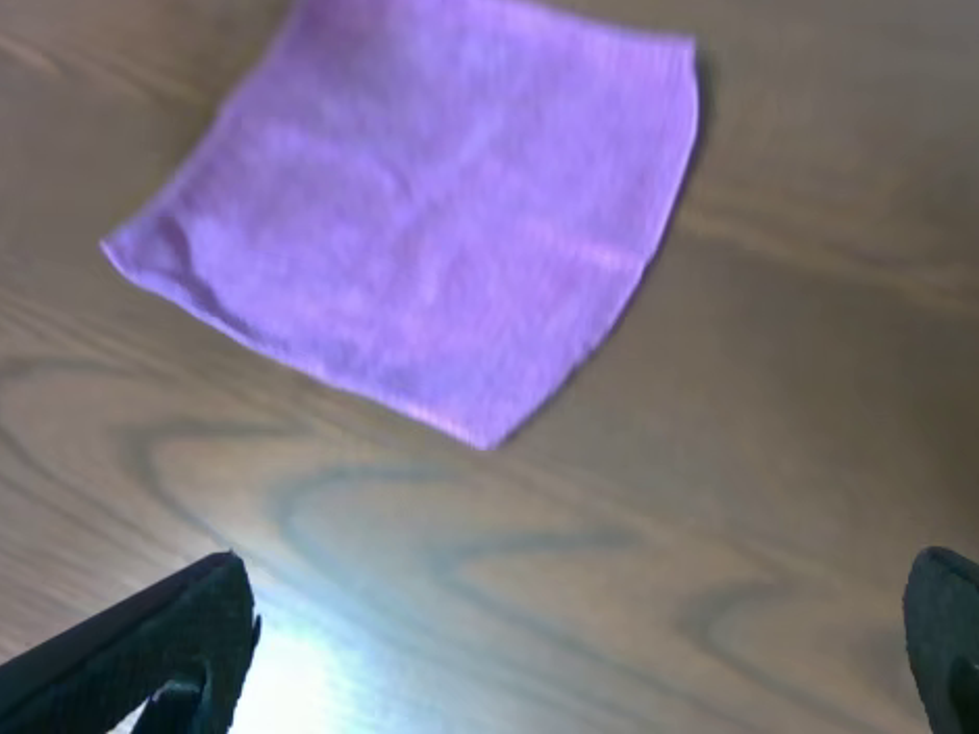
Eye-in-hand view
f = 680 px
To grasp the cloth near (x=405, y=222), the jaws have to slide left.
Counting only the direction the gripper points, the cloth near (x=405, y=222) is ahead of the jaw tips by 0.350 m.
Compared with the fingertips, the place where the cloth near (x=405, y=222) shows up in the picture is higher.
